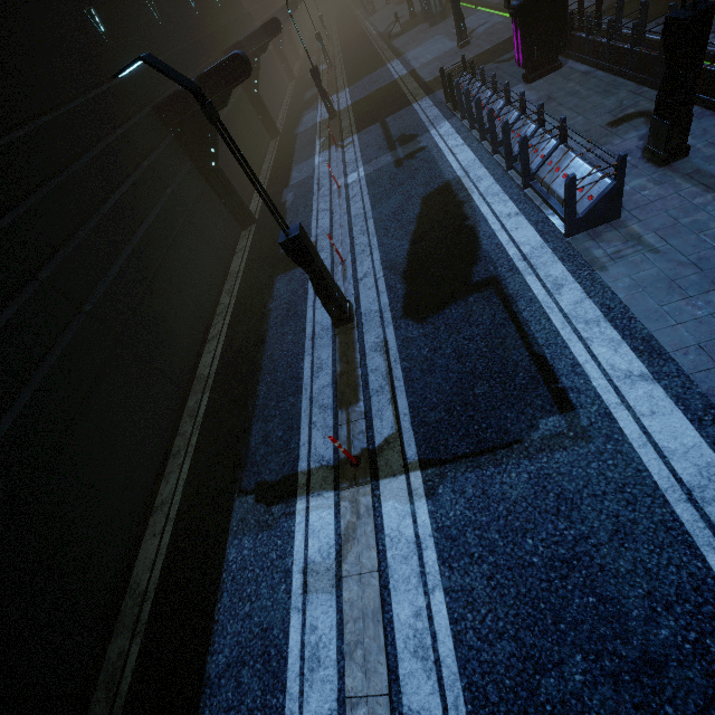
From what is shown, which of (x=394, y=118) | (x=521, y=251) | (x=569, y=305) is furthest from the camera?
(x=394, y=118)

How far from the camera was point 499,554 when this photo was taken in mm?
4500

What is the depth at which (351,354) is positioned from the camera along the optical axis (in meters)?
7.84

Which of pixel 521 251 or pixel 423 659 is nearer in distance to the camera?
pixel 423 659

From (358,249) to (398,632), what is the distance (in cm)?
899

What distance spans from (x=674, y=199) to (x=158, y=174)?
44.0 ft

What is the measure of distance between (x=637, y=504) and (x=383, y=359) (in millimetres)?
4528

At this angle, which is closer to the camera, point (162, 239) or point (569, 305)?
point (569, 305)

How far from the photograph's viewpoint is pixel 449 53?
18.9 metres

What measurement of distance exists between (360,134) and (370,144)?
195 cm

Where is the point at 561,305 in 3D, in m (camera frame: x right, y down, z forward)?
(3.64, -0.93, 6.39)

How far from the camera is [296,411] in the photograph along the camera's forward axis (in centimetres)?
750

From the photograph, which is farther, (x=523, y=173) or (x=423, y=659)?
(x=523, y=173)

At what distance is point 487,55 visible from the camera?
1620 cm

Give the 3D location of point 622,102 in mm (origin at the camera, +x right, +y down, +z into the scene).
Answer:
(7033, -6767, 9477)

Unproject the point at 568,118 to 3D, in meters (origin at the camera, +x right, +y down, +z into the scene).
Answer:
(5.95, -6.73, 10.09)

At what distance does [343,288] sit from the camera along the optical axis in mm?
9523

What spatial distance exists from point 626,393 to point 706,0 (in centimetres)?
661

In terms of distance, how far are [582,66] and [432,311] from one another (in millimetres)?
11036

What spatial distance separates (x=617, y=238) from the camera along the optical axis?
22.3 ft

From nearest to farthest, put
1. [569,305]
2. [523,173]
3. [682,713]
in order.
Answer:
[682,713] → [569,305] → [523,173]

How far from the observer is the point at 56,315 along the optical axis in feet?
22.6

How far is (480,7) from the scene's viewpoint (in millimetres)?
25641
